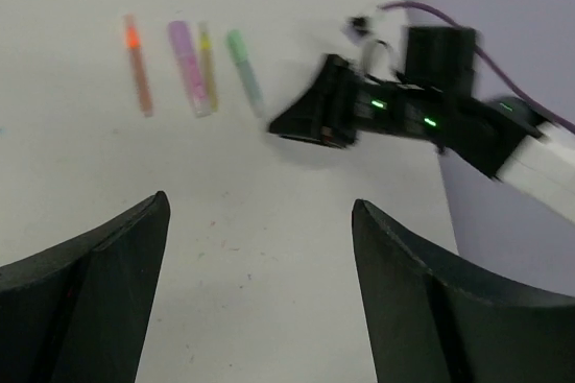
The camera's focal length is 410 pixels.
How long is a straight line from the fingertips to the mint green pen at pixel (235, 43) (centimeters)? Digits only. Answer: 44.6
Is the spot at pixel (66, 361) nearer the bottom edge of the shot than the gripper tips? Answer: yes
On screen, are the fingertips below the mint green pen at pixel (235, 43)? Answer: yes
